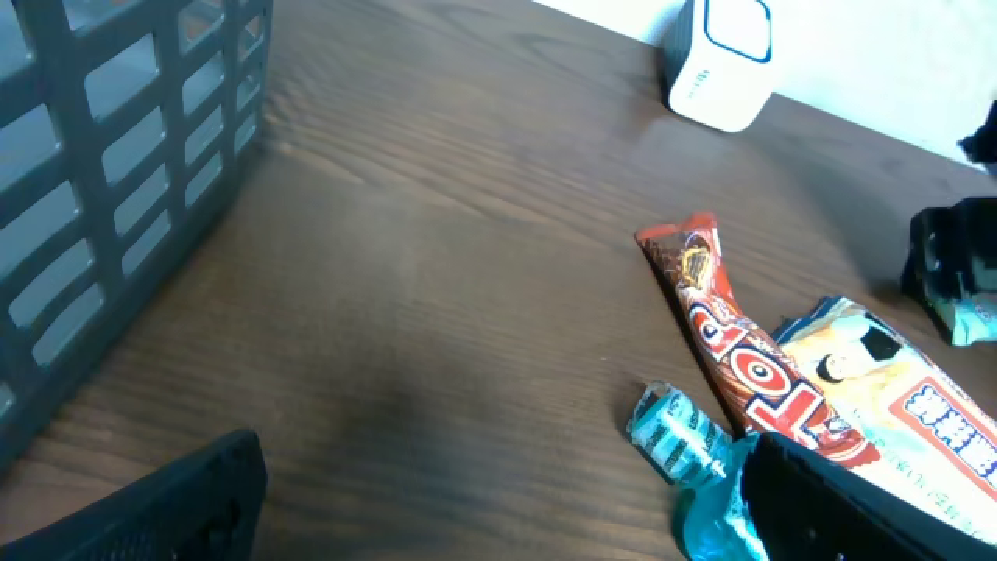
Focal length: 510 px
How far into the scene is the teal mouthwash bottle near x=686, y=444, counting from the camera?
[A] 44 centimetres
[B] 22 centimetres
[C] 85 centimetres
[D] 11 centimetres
B
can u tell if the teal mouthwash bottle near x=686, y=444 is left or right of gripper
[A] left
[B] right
B
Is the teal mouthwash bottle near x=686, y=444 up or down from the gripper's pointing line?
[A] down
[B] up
A
